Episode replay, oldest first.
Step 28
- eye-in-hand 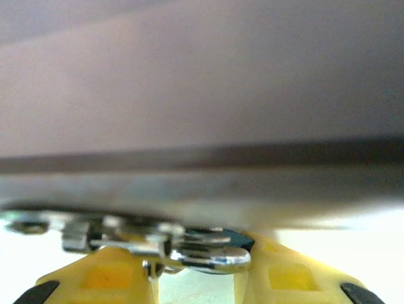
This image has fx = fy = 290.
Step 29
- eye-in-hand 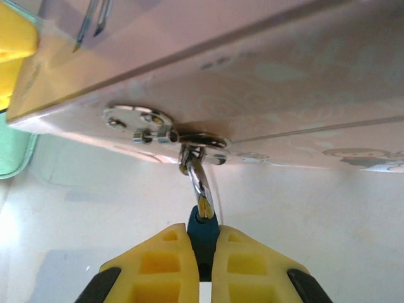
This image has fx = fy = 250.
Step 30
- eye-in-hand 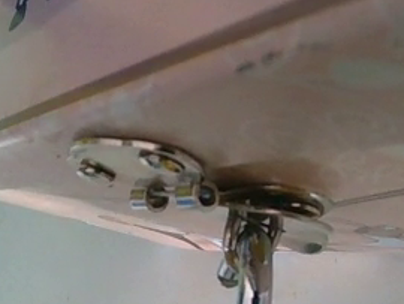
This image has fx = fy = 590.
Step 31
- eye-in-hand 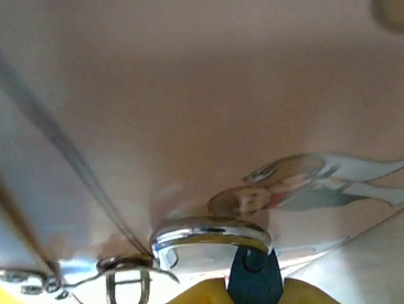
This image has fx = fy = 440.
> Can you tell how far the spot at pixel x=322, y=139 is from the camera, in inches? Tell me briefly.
About 2.6 in from the camera.
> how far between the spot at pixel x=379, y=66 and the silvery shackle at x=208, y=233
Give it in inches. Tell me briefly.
roughly 2.1 in
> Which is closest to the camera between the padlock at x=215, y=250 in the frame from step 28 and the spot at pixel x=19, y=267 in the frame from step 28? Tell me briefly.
The padlock at x=215, y=250 in the frame from step 28.
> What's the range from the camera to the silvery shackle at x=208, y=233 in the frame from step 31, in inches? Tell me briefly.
Roughly 3.7 in.
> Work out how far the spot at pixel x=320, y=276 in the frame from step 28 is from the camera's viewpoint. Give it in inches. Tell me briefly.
Around 2.6 in.
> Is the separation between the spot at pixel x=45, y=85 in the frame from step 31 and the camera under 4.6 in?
yes
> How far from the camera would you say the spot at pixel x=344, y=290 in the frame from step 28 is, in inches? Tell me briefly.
Approximately 2.4 in.
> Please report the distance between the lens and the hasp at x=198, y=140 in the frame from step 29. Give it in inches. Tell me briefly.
Close to 2.9 in.
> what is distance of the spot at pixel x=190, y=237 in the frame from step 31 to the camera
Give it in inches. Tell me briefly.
Approximately 3.7 in.
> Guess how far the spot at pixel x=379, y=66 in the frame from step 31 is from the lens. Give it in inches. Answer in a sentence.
The spot at pixel x=379, y=66 in the frame from step 31 sits about 2.1 in away.
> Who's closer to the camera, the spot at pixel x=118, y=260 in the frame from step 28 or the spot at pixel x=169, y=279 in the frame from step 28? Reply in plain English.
The spot at pixel x=118, y=260 in the frame from step 28, by the look of it.
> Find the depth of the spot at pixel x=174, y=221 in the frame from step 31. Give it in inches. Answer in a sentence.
I'd estimate 3.7 in.
